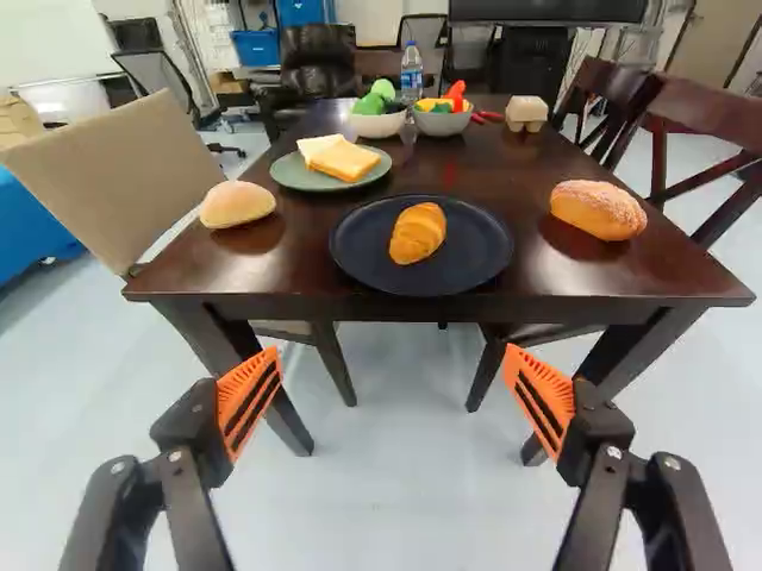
Which side edge, left or right, would the round roll leave the frame through if it took the longest horizontal path out?
left

Which has less clearance from the photo's bottom edge, the round roll or the bottle at 411,77?
the round roll

Which side of the golden croissant, right or left in the image, would need padding to protect it from a sideways knock against the round roll?
right

If the items were listed from top to bottom as they appear in the image, would the bottle at 411,77 come after the round roll?
no

